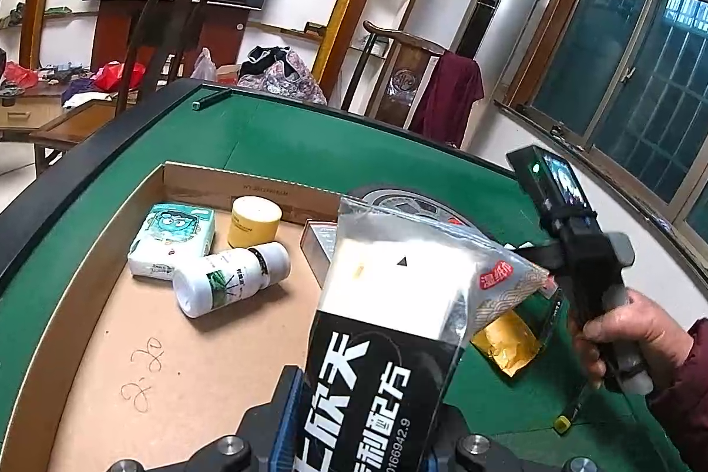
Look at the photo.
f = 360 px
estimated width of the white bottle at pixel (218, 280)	1.2 in
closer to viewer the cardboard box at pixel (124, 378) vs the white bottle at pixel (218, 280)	the cardboard box
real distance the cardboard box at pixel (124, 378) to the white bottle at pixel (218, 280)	3.2 in
